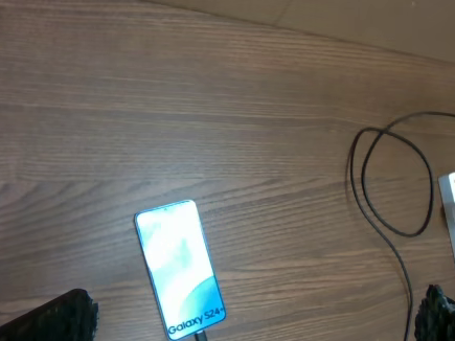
Input: I'm about to grab the phone. How wide is it?
(A) 1 centimeter (B) 7 centimeters (C) 4 centimeters (D) 2 centimeters
Output: B
Input: The length of the phone is what?
(A) 16 centimeters (B) 8 centimeters (C) 4 centimeters (D) 31 centimeters
Output: A
Input: Give me the range from the camera to the phone.
(A) 42 centimeters (B) 77 centimeters
Output: A
